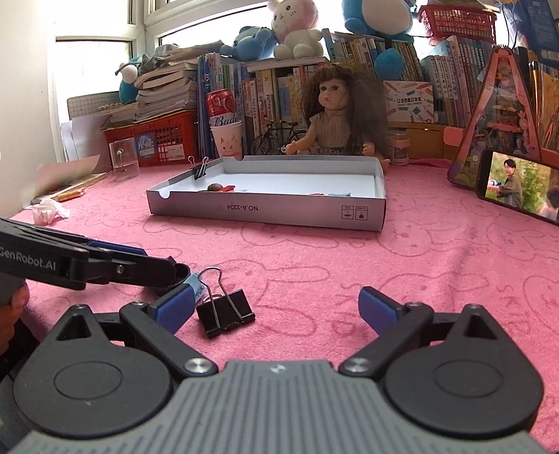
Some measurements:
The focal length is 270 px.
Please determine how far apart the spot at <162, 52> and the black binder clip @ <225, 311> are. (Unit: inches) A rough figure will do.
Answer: It comes to 36 inches.
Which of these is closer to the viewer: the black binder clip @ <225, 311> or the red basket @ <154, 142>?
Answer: The black binder clip, it seems.
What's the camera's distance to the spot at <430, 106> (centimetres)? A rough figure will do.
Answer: It's about 51 centimetres away.
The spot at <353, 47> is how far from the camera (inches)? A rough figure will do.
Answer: It's about 22 inches away.
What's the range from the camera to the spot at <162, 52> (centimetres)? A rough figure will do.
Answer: Somewhere near 72 centimetres.
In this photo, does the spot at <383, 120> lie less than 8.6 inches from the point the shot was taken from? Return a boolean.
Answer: false
